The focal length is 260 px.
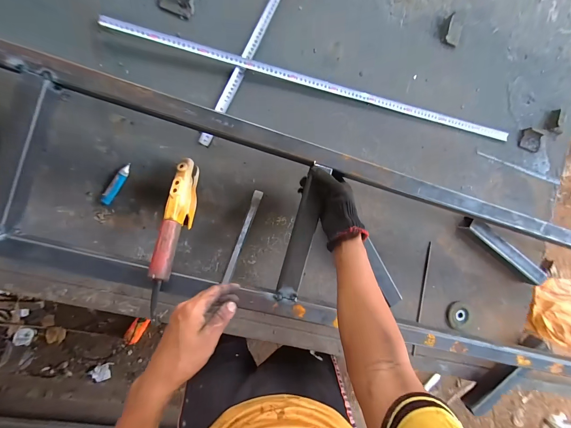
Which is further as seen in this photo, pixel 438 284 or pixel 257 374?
pixel 438 284

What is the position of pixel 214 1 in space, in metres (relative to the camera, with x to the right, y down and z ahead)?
(-0.152, -0.459, 0.570)

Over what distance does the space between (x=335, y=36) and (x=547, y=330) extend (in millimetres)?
1835

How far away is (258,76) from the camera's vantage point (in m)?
0.59

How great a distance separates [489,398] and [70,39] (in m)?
1.26

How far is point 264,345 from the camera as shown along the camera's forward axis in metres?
0.89

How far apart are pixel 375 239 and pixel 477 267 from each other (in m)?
0.31

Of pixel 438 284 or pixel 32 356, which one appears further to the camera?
pixel 32 356

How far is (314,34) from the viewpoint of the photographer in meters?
0.61

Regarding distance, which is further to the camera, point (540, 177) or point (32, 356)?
point (32, 356)

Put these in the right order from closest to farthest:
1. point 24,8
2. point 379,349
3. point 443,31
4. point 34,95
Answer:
1. point 379,349
2. point 34,95
3. point 24,8
4. point 443,31

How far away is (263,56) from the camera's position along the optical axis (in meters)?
0.59

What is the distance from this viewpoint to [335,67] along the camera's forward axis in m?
0.62

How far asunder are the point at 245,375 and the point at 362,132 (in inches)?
24.62

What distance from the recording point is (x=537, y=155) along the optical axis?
70.7cm

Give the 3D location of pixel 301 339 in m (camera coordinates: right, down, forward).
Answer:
(0.039, 0.297, 0.623)

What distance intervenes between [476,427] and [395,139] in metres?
1.98

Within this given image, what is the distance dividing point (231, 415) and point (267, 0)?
0.85m

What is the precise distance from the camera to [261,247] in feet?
2.00

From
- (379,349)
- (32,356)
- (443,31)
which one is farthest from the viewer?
(32,356)

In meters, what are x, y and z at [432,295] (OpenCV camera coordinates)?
(0.379, 0.210, 0.675)

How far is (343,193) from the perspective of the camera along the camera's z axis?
0.48m

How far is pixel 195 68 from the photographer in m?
0.57
